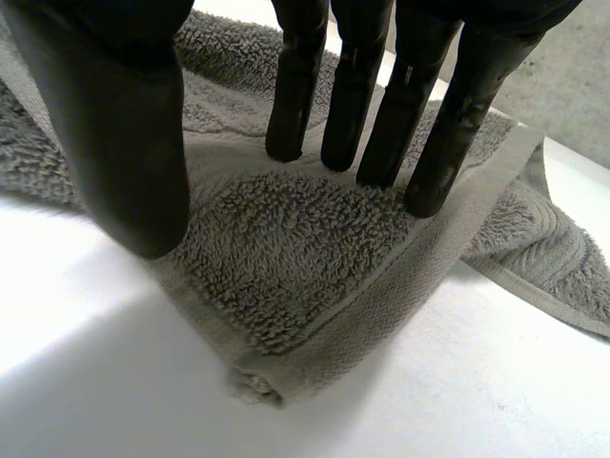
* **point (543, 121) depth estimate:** 58 centimetres
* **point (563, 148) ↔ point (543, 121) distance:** 5 centimetres
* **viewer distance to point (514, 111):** 60 centimetres
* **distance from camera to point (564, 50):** 54 centimetres
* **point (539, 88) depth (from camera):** 57 centimetres
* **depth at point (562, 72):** 55 centimetres
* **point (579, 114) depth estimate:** 55 centimetres
